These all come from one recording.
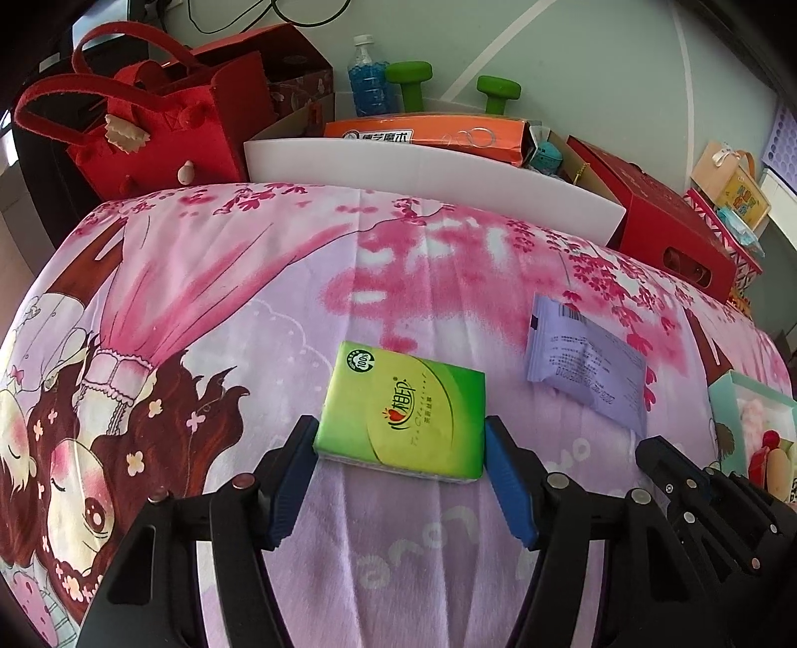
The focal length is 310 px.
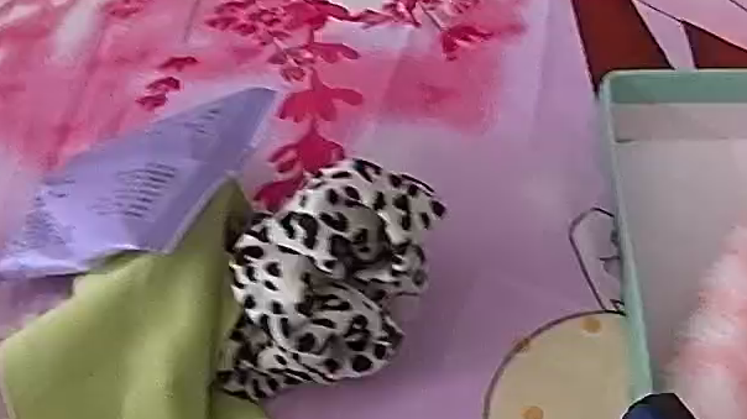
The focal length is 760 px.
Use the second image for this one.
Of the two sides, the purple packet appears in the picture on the left.
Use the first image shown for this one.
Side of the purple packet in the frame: right.
